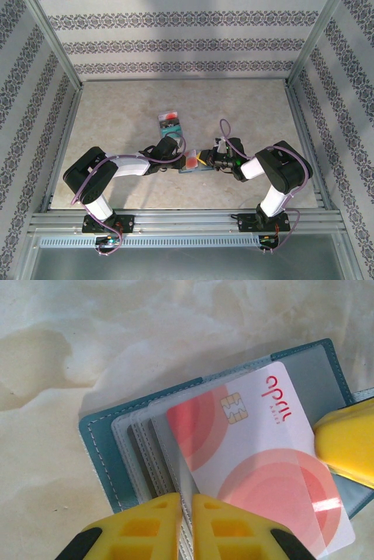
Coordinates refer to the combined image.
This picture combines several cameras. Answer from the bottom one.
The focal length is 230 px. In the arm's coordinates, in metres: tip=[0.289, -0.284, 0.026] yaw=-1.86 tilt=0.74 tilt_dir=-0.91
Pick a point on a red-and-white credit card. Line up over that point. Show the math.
Red-and-white credit card: pixel (257, 472)
Where the gripper would land: (171, 499)
Error right in the picture ~ 0.025 m
Error up in the picture ~ 0.014 m
Picture right, in the arm's axes = (cos(yaw), sin(yaw)) = (cos(-1.86), sin(-1.86)) = (-0.285, -0.958)
Picture up, in the arm's axes = (-sin(yaw), cos(yaw)) = (0.958, -0.285)
Move = error right * picture right + error up * picture up = 0.025 * (-0.285, -0.958) + 0.014 * (0.958, -0.285) = (0.006, -0.028) m
Target = tip + move = (0.289, -0.284) + (0.006, -0.028) = (0.295, -0.312) m
Length of the move = sqrt(0.006**2 + (-0.028)**2) = 0.029 m
Lined up before moving (within 0.02 m)? 0.029 >= 0.02, so no
